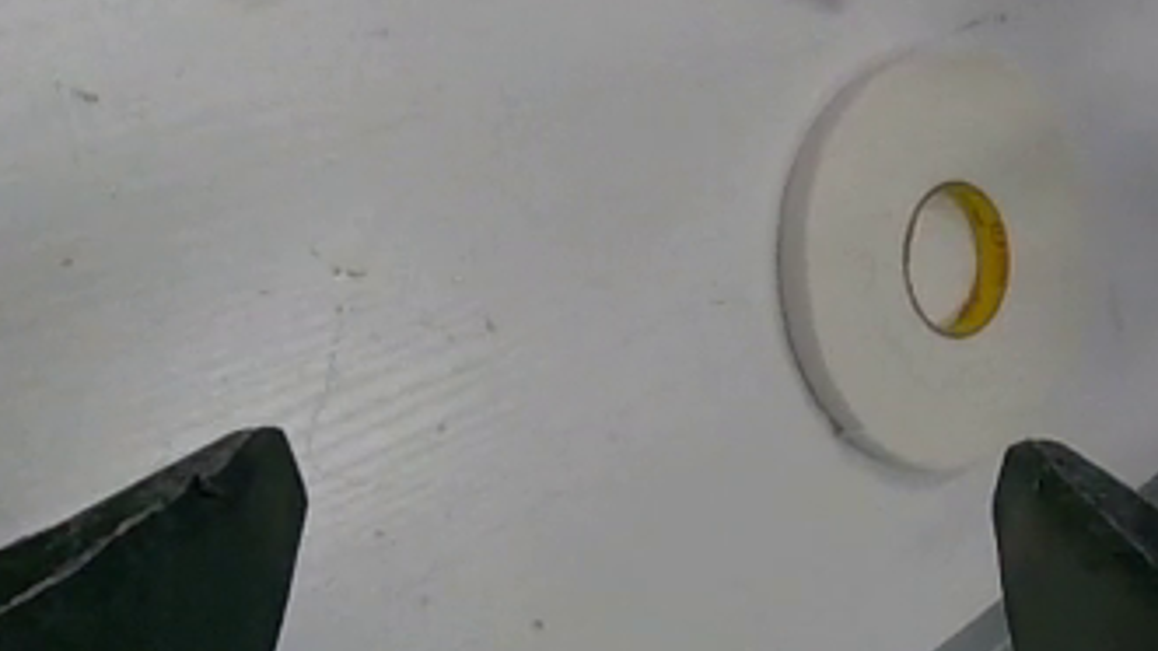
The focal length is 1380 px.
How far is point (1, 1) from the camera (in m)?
0.23
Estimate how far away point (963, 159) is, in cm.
36.6
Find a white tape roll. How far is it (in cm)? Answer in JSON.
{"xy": [939, 141], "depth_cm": 36.1}
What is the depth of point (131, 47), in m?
0.24
